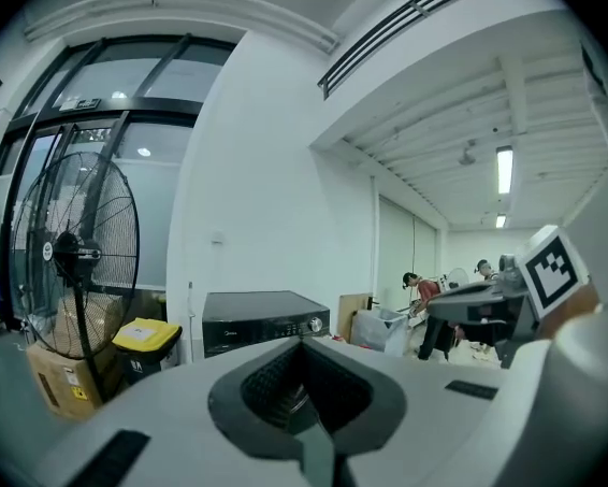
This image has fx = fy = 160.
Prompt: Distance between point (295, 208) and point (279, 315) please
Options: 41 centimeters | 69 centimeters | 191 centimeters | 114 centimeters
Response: 114 centimeters

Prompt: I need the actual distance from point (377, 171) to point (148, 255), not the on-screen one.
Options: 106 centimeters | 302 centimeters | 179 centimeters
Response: 302 centimeters

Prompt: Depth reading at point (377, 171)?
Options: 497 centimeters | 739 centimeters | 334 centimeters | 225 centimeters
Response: 225 centimeters

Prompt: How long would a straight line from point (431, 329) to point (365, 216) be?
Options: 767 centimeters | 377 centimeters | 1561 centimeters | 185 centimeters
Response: 185 centimeters

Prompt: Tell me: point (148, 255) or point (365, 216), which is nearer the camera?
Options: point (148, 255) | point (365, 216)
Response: point (148, 255)

